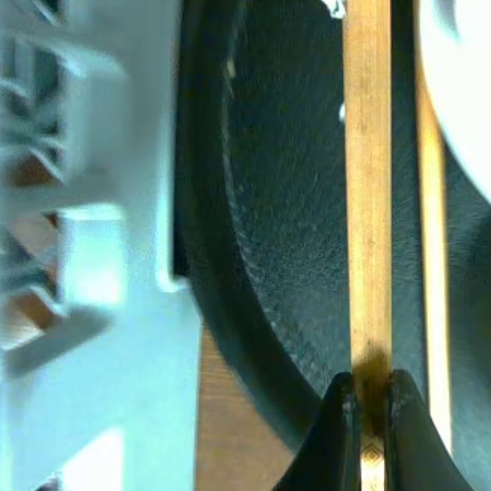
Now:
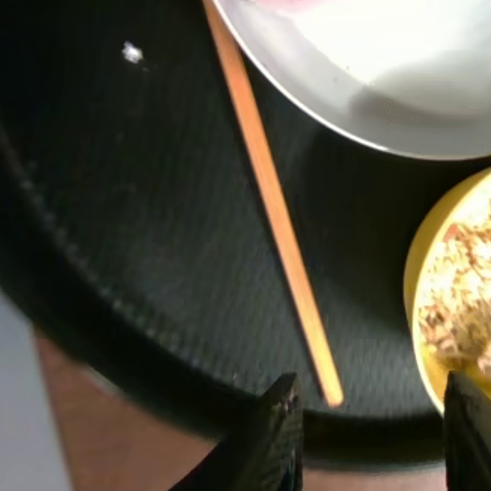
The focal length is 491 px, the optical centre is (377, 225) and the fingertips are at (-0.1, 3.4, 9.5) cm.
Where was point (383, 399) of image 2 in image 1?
[488, 487]
